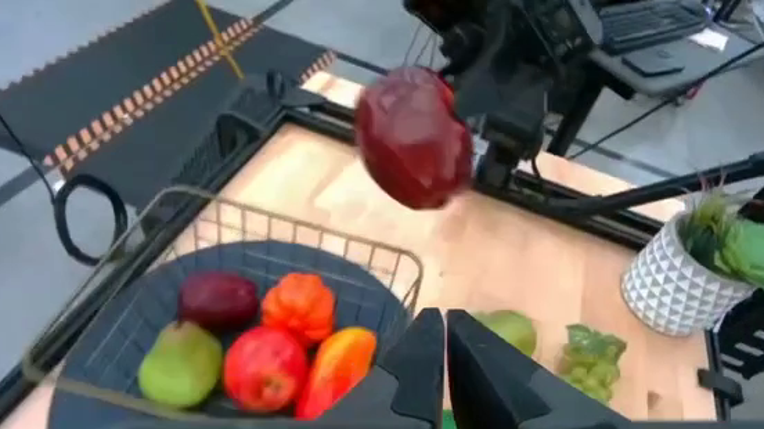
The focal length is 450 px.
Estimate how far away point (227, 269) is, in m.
0.555
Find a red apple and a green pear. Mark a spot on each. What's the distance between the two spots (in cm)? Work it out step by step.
Red apple: pixel (263, 372), depth ≈ 41.0 cm
Green pear: pixel (182, 363), depth ≈ 40.6 cm
Gap in the image plane ≈ 7.4 cm
Depth gap = 41.0 - 40.6 = 0.4 cm
Total distance = √(gap in the image plane² + depth gap²) = √(7.4² + 0.4²) = 7.4 cm
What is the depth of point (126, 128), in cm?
186.2
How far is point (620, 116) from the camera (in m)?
2.731
